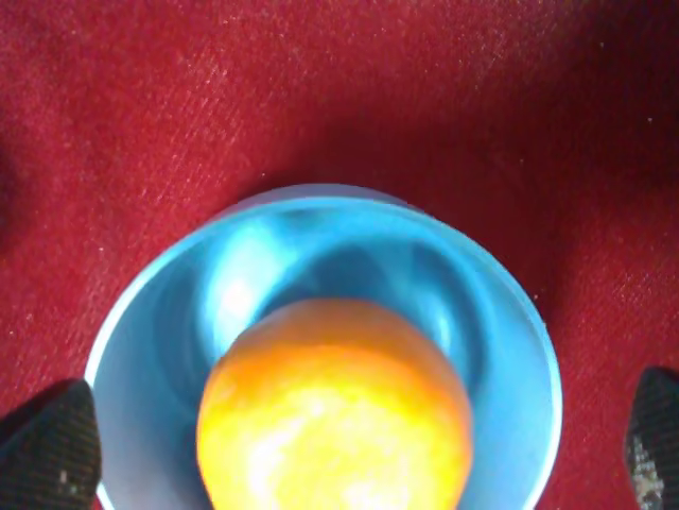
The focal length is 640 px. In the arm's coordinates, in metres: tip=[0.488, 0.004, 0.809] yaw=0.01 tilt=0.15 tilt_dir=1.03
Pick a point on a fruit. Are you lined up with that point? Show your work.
Fruit: at (334, 410)
Spot straight below the gripper: (346, 339)
Offset right in the picture ≈ -0.004 m
Offset up in the picture ≈ -0.013 m
Picture right, in the arm's axes = (cos(yaw), sin(yaw)) = (cos(0.01), sin(0.01)) = (1.000, 0.010)
Picture up, in the arm's axes = (-sin(yaw), cos(yaw)) = (-0.010, 1.000)
Move = offset right * picture right + offset up * picture up = -0.004 * (1.000, 0.010) + (-0.013) * (-0.010, 1.000) = (-0.004, -0.013) m
Target = tip + move = (0.488, 0.004) + (-0.004, -0.013) = (0.484, -0.009) m
Distance to move = sqrt((-0.004)^2 + (-0.013)^2) = 0.014 m
Lined up (within 0.02 m)? 0.014 < 0.02, so yes
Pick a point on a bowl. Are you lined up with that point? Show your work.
Bowl: at (509, 318)
Spot straight below the gripper: (346, 339)
Offset right in the picture ≈ 0.046 m
Offset up in the picture ≈ -0.002 m
Picture right, in the arm's axes = (cos(yaw), sin(yaw)) = (cos(0.01), sin(0.01)) = (1.000, 0.010)
Picture up, in the arm's axes = (-sin(yaw), cos(yaw)) = (-0.010, 1.000)
Move = offset right * picture right + offset up * picture up = 0.046 * (1.000, 0.010) + (-0.002) * (-0.010, 1.000) = (0.046, -0.002) m
Target = tip + move = (0.488, 0.004) + (0.046, -0.002) = (0.534, 0.002) m
Distance to move = sqrt(0.046^2 + (-0.002)^2) = 0.046 m
Lined up (within 0.02 m)? 0.046 >= 0.02, so no
